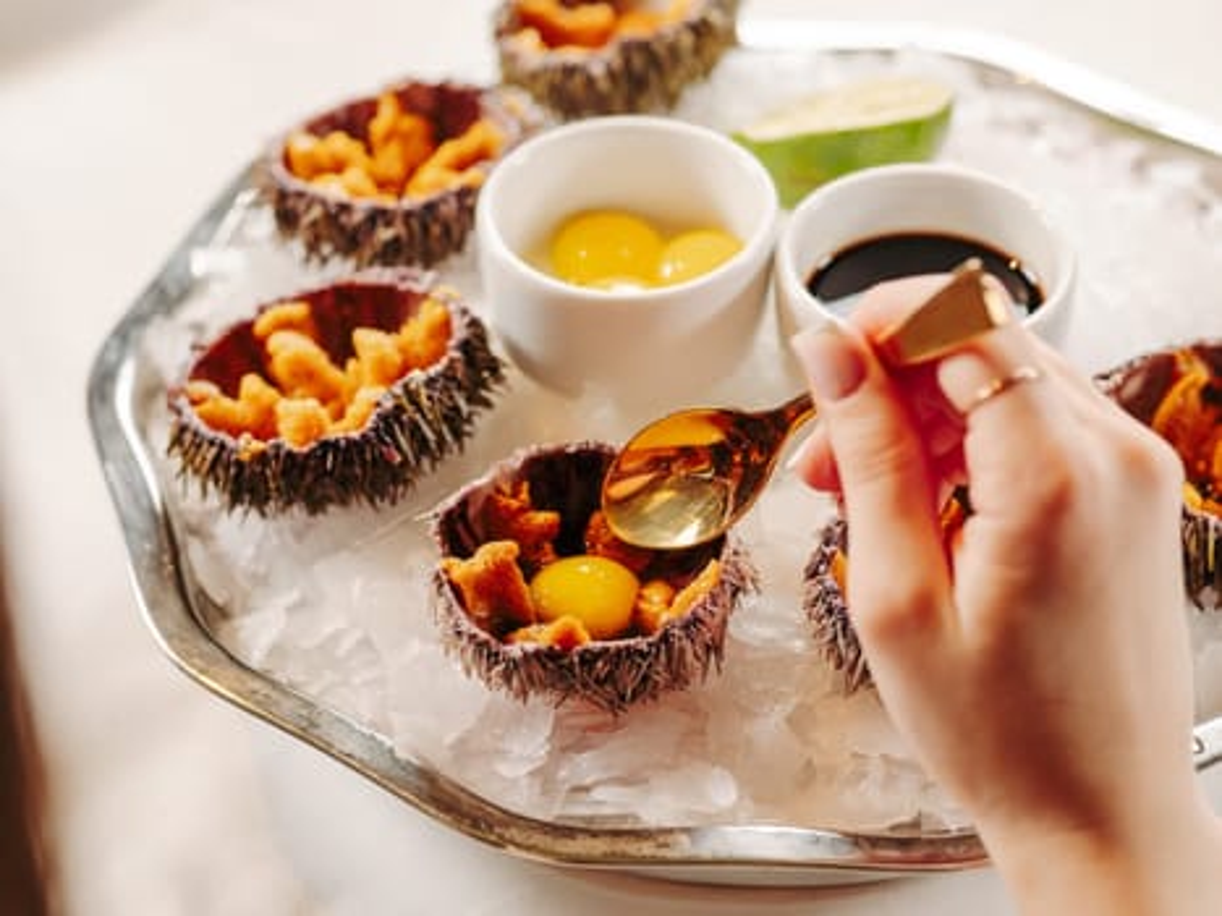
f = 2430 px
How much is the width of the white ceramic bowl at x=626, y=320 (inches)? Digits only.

2.7

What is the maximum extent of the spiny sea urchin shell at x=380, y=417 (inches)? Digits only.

2.9

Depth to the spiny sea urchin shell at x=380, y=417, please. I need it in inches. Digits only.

21.0

